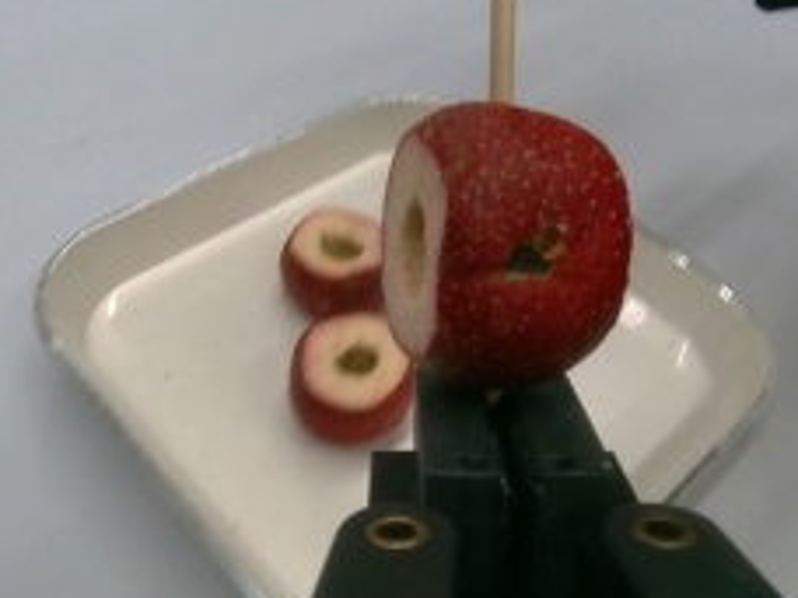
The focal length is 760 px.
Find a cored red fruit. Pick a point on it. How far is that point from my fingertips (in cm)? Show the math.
Where the fingertips would meet: at (467, 417), depth ≈ 11.4 cm
Cored red fruit: at (509, 243), depth ≈ 7.9 cm
Forward = object depth − fingertip depth = 7.9 − 11.4 = -3.5 cm
Right of the fingertips ≈ 0.1 cm
Down from the fingertips ≈ -2.0 cm
Distance = √(forward² + right² + down²) = √((-3.5)² + 0.1² + (-2.0)²) = 4.0 cm
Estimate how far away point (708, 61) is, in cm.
32.2
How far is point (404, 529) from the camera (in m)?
0.072
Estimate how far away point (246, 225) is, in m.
0.228
